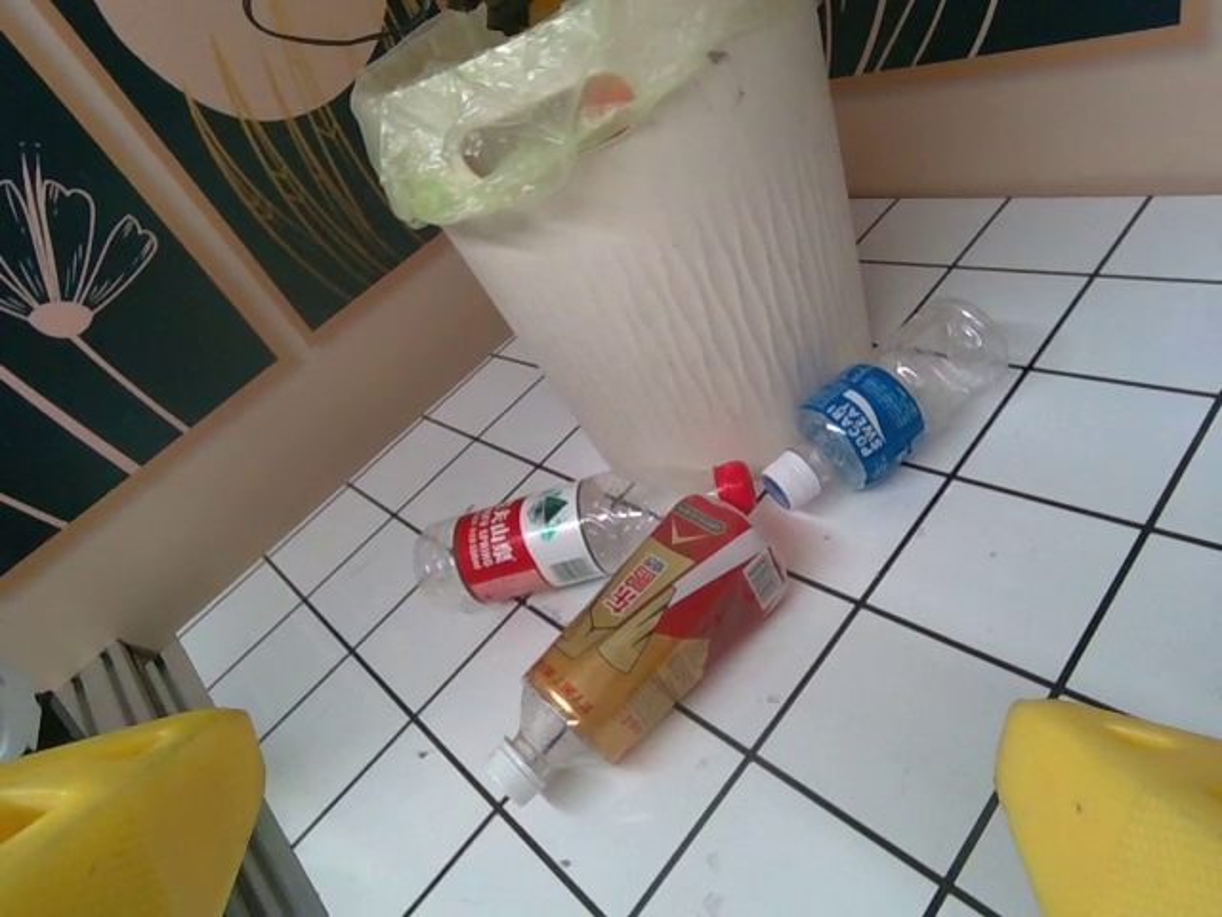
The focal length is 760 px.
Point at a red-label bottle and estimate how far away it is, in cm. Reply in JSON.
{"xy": [526, 545], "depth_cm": 46.5}
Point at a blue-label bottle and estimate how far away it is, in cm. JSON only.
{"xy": [869, 421], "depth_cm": 41.9}
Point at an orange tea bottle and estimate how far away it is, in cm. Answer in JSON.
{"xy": [650, 640], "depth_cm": 37.1}
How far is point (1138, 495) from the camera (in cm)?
37.9
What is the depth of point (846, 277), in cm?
46.3
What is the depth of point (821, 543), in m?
0.442
